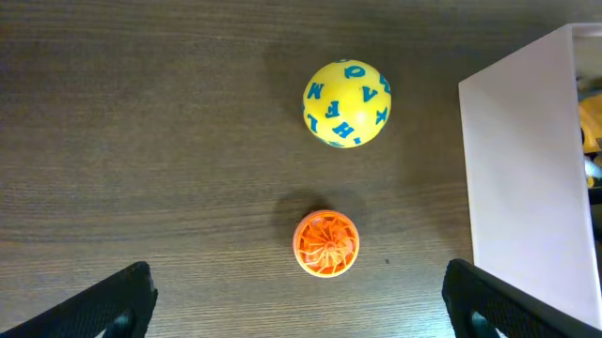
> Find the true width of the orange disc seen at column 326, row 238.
around 5.1 cm
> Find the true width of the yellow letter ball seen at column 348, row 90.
around 6.2 cm
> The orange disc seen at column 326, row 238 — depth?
around 23.3 cm
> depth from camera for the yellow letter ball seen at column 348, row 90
around 20.5 cm
